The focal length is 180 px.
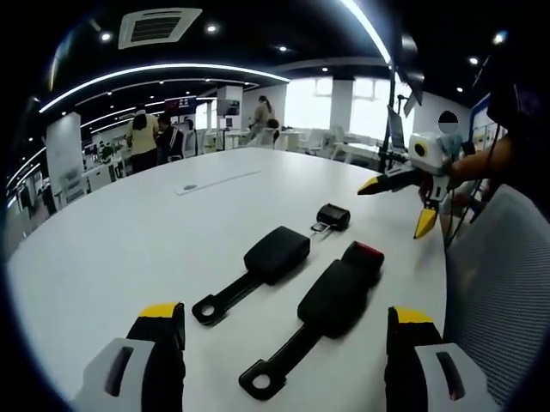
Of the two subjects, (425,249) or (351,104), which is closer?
(425,249)

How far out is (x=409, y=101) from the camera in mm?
1037

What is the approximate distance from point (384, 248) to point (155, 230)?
0.392m

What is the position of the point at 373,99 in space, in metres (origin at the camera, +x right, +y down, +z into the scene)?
(2.156, -2.895, 3.253)

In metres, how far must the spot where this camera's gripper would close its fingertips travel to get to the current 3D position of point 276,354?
0.055

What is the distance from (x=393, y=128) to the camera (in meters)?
0.729

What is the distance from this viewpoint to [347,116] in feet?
12.385

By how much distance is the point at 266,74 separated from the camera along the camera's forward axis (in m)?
4.035

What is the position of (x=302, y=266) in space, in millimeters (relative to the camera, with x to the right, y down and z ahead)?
(24, 58, 220)

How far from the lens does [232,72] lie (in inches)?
154.06

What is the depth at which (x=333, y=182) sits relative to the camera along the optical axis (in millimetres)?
521

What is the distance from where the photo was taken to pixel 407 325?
6.5 centimetres

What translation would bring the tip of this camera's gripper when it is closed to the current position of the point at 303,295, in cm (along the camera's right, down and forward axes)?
(1.8, 2.3, 6.7)

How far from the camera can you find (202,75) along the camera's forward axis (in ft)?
12.164

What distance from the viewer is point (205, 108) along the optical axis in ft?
16.576

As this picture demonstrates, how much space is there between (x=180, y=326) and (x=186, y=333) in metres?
0.081

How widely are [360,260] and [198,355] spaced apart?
197 mm

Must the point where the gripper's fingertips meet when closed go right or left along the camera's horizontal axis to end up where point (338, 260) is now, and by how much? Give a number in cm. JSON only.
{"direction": "right", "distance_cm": 5.6}

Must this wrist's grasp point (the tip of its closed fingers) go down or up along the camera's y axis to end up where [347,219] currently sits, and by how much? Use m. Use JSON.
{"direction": "up", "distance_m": 0.059}

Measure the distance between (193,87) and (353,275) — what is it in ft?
22.950

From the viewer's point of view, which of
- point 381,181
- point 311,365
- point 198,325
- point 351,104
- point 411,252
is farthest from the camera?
point 351,104

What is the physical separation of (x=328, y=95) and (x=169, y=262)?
5.163 meters

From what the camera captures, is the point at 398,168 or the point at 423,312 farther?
the point at 398,168

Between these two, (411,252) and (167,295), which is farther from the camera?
(411,252)

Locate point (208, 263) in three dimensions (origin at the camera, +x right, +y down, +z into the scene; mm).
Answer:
(-97, 56, 216)

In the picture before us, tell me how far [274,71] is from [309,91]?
122.8 centimetres

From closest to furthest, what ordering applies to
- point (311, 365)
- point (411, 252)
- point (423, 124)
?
point (311, 365)
point (411, 252)
point (423, 124)
